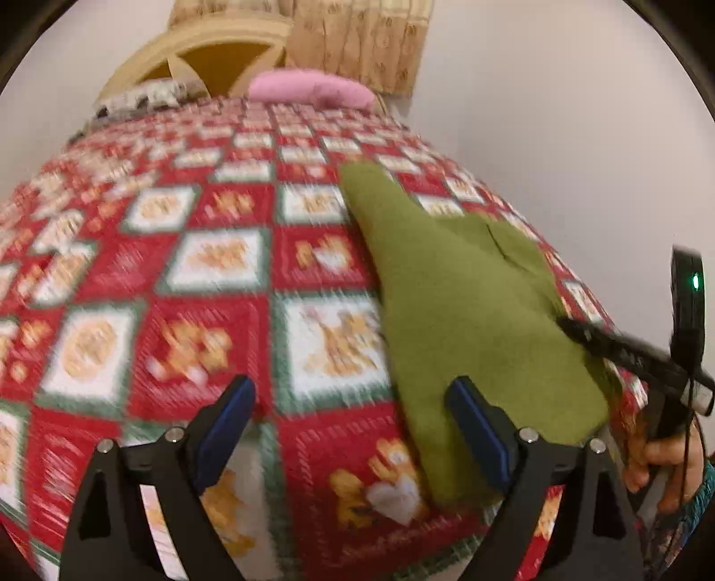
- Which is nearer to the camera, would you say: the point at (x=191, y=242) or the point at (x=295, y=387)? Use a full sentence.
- Of the point at (x=295, y=387) and the point at (x=191, y=242), the one nearer the lens is the point at (x=295, y=387).
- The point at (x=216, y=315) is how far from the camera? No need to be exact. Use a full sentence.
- In camera coordinates, the point at (x=216, y=315) has a depth of 7 inches.
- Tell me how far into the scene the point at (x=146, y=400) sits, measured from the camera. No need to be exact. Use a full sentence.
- The distance between the lens and the point at (x=146, y=400) is 5 inches.
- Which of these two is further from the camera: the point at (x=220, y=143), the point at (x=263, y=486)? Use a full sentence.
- Between the point at (x=263, y=486) and the point at (x=220, y=143), the one that lies farther from the camera is the point at (x=220, y=143).
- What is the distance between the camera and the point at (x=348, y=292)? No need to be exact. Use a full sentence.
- Seen from the camera, the point at (x=348, y=292) lies at a depth of 8 inches.
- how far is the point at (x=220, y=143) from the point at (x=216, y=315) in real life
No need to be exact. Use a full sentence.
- Between the point at (x=216, y=315) and the point at (x=220, y=143), the distance is 18 inches.
